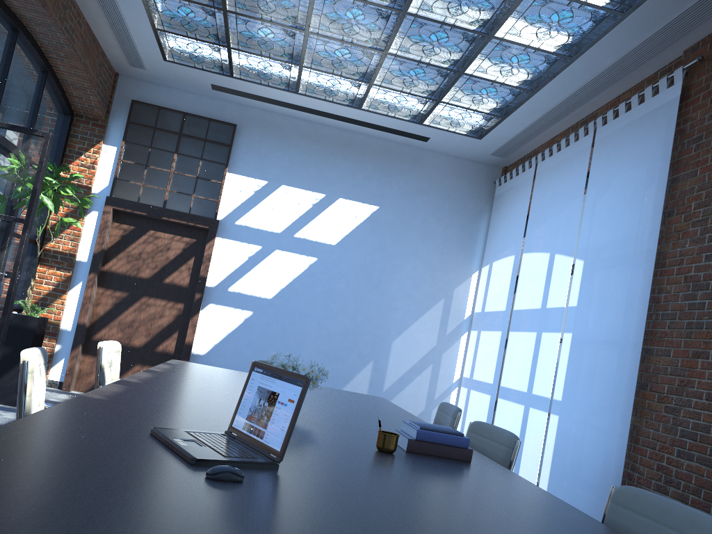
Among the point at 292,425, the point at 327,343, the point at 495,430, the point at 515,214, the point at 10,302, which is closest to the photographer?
the point at 292,425

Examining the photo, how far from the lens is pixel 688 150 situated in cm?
459

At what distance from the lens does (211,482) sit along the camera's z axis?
5.04ft

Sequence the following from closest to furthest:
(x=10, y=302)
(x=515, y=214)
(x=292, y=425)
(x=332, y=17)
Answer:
(x=292, y=425) < (x=10, y=302) < (x=332, y=17) < (x=515, y=214)

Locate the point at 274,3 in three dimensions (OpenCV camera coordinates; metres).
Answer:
(-0.72, -2.53, 5.43)

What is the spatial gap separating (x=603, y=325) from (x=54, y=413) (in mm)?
4344

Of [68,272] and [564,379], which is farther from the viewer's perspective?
[68,272]

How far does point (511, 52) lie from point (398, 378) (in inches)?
170

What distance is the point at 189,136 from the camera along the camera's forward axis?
25.8ft

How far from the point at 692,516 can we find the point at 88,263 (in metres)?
7.31

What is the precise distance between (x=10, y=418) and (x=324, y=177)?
4.61 metres

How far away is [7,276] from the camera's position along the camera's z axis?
5.02m

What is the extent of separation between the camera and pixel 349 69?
21.1ft

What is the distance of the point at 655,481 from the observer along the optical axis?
4222mm

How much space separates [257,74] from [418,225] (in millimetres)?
2845

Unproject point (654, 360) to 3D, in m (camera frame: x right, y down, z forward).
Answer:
(2.18, 0.50, 4.49)

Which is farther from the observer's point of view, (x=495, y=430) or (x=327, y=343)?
(x=327, y=343)

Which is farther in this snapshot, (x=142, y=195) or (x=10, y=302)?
(x=142, y=195)

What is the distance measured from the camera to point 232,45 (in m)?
6.41

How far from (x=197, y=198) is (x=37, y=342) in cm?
265

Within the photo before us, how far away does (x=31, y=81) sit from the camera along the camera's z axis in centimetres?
648

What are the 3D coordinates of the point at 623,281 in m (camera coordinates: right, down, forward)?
(2.15, -0.08, 4.95)

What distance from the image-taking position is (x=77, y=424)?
6.25ft
